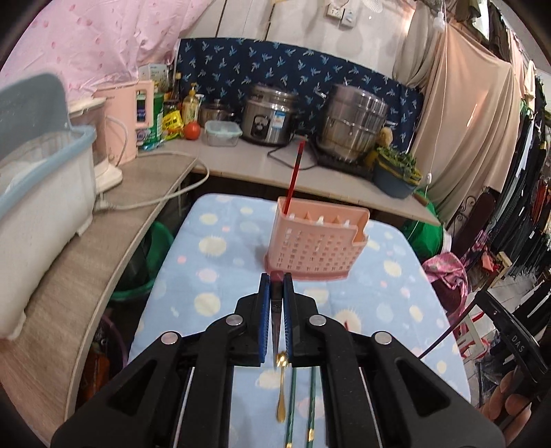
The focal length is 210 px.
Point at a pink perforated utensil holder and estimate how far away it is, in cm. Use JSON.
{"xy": [310, 247], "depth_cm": 36.8}
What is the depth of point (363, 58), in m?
0.907
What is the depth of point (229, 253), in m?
0.434
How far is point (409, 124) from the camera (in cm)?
96.3
